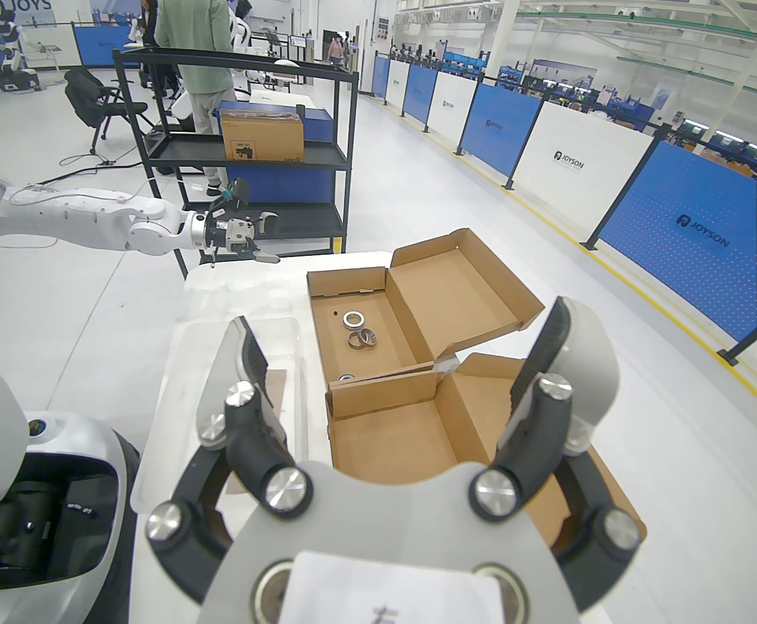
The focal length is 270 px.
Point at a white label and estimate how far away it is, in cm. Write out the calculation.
Location: (327, 590)
Edge pixels: (287, 587), (498, 587)
Apparent span = 498 - 287 = 211 px
True span ≈ 3.6 cm
Depth = focal length · true span / apparent span = 270 · 3.6 / 211 = 4.6 cm
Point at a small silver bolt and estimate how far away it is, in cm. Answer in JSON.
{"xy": [164, 520], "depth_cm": 6.0}
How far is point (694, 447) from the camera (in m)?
1.218
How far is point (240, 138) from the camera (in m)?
1.033
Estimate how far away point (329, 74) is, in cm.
109.1
